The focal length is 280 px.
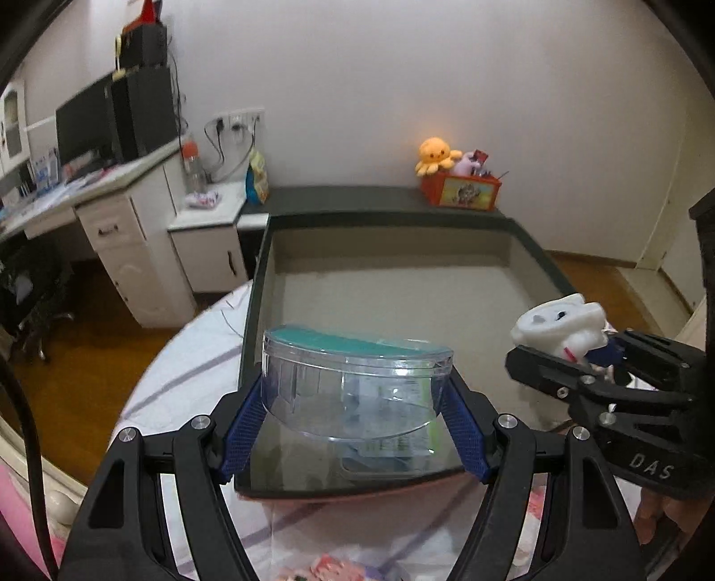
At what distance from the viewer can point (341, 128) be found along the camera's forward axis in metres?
1.031

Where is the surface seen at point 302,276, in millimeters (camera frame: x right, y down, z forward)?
(-47, -17, 266)

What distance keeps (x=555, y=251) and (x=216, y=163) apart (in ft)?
7.190

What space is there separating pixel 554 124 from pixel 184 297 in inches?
80.36

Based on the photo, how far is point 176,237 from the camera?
2.945ft

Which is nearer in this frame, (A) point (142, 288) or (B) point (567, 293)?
(B) point (567, 293)

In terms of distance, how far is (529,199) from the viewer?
1302mm

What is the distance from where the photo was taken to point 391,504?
128 millimetres

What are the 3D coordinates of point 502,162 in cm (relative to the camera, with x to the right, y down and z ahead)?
(78.3, -68.0, 115.2)

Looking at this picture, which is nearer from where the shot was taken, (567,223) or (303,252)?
(303,252)

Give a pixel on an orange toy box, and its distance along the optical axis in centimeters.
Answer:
(460, 189), 104.7 centimeters

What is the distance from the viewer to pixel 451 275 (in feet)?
0.911

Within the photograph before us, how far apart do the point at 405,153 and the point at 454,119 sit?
293 mm

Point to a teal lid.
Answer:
(335, 343)

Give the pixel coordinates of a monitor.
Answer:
(90, 128)

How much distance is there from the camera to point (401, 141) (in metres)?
1.088

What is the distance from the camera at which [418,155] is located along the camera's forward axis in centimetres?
113.8

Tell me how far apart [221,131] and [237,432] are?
4.205ft

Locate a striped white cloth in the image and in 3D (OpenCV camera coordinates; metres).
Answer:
(178,380), at (-0.133, 0.067, 0.176)

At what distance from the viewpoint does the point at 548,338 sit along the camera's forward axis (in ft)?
0.351
